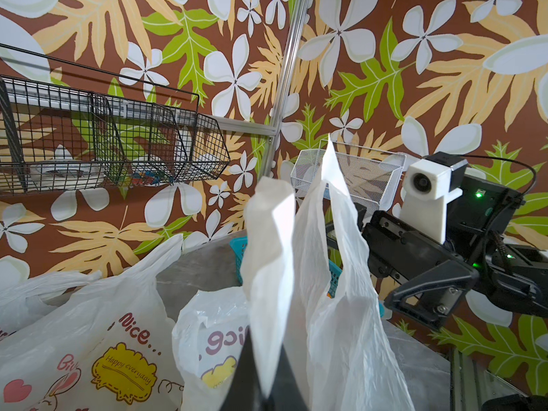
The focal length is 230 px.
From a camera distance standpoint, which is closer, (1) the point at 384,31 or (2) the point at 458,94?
(2) the point at 458,94

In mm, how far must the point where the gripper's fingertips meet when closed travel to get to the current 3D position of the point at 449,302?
209

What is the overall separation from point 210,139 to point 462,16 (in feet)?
2.172

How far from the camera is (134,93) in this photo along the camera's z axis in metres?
0.465

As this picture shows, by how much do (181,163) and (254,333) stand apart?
593 mm

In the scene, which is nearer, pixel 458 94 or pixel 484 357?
pixel 458 94

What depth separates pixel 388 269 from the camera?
28.3cm

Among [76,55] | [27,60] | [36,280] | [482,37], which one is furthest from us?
[482,37]

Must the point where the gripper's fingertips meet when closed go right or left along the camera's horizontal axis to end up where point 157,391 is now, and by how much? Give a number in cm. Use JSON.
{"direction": "left", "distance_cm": 18.4}

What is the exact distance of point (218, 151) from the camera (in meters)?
0.696

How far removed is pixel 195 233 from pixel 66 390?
1.543ft

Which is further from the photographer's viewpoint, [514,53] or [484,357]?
[484,357]

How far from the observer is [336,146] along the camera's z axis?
2.471 feet

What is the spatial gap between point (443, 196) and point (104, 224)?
63.3 centimetres

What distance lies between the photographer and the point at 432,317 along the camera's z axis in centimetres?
22.5

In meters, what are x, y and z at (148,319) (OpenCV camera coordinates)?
(-0.243, 0.205, 0.430)

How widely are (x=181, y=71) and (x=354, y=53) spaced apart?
0.497 meters

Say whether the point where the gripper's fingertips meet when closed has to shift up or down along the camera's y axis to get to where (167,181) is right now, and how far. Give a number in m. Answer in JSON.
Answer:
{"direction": "up", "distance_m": 0.097}

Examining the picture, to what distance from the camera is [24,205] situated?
394 mm

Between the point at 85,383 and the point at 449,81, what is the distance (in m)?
0.915

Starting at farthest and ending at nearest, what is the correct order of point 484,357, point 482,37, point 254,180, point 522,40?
point 254,180
point 484,357
point 482,37
point 522,40

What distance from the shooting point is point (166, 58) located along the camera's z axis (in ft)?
1.611

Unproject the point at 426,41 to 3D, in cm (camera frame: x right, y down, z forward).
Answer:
(37.3, -37.9, 58.4)

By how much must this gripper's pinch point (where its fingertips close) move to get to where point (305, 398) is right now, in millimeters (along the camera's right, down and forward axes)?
(25, 67, 55)

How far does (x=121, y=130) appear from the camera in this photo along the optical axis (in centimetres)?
46.8

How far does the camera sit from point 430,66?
0.587 meters

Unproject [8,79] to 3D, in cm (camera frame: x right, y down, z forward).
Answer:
(-38.1, -16.8, 30.5)
